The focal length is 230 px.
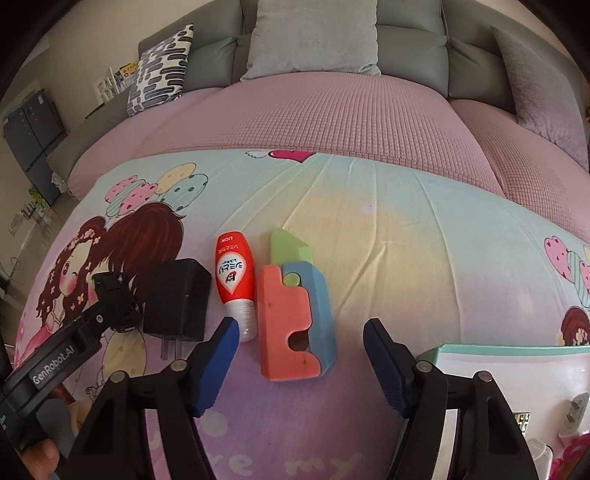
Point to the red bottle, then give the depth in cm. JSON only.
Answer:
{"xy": [235, 282], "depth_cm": 13.7}

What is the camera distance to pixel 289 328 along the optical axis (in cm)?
11.8

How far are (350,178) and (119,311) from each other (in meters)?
0.231

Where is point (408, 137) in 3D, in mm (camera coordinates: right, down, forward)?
(151, -170, 254)

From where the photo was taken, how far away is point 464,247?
5.68 inches

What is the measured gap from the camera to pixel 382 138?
0.838 feet

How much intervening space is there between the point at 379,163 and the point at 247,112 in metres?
0.285

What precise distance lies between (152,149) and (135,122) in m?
0.492

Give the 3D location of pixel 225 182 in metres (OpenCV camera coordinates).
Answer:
(-0.076, -0.082, 0.218)

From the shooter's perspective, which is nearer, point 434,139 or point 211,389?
point 211,389

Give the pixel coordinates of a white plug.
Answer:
(573,417)

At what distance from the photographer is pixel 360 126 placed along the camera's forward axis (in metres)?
0.273

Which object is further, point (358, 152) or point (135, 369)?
point (358, 152)

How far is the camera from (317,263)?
0.155 metres

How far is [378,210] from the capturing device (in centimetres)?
17.3

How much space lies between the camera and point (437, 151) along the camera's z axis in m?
0.237

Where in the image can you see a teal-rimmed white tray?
(490, 350)

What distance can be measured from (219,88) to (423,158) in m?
0.854

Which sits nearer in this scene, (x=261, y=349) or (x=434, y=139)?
(x=261, y=349)

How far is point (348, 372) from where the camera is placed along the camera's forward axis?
0.117 meters
